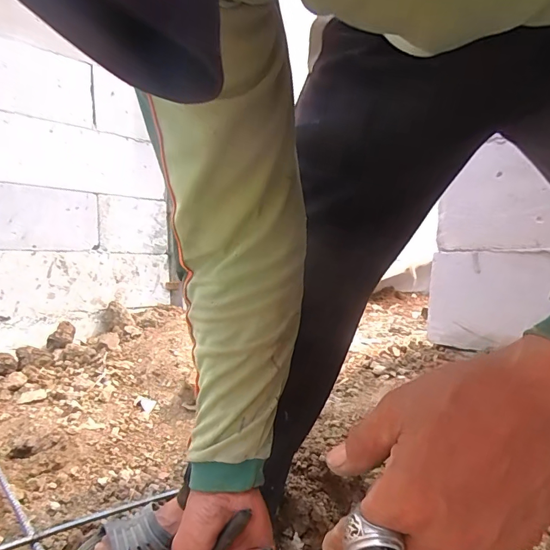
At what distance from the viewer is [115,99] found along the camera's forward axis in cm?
143.6

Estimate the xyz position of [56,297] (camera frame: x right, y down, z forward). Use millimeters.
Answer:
(-719, 81, 1285)

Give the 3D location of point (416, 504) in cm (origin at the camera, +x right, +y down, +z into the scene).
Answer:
(6.7, 11.0, 18.5)

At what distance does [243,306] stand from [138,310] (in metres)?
1.175

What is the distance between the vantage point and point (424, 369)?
845 mm

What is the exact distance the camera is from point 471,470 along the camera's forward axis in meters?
0.181

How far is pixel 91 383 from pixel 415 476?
100.7 cm

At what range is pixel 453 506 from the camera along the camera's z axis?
179mm

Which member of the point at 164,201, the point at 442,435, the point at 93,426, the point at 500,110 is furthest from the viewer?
the point at 164,201

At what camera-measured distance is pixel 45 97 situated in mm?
1311

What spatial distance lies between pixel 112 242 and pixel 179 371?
2.080 feet

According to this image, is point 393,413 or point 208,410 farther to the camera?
point 208,410

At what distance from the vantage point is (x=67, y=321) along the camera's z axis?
1.292 m

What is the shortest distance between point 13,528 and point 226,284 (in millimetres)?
602

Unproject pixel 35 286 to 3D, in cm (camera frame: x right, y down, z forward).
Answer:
(-76.6, 4.3, 125.3)

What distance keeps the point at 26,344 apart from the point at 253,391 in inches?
43.92

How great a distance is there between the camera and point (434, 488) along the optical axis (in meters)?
0.183

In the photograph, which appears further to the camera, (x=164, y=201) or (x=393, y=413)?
(x=164, y=201)

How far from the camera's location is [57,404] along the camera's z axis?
92.0cm

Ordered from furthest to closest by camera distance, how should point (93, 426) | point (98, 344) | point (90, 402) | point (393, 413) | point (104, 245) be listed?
point (104, 245)
point (98, 344)
point (90, 402)
point (93, 426)
point (393, 413)

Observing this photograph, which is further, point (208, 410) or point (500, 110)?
point (500, 110)

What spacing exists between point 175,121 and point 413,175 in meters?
0.272

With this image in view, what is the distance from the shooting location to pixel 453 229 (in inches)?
34.38
